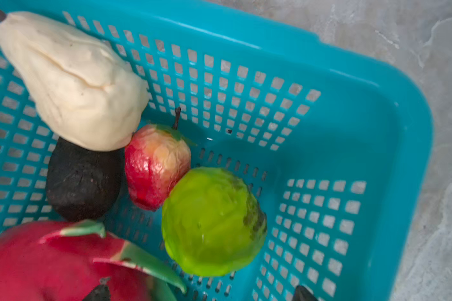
Which half of the photo, right or left, would you crop off to get rid of the dragon fruit at 46,262?
left
To switch this shot from landscape to portrait, suppose you rotate it a quarter turn to the right, clockwise. Would the small red fruit at 158,153 then sit above or below the black rough-skinned fruit at 85,173?
below
If y counts upward from the bottom of the image, does min(y of the small red fruit at 158,153, y of the dragon fruit at 46,262) equal the y of the small red fruit at 158,153?
no
A guess about which side of the small red fruit at 158,153 the dragon fruit at 46,262 is on turned out incorrect. Which side was guessed, left or right?
right
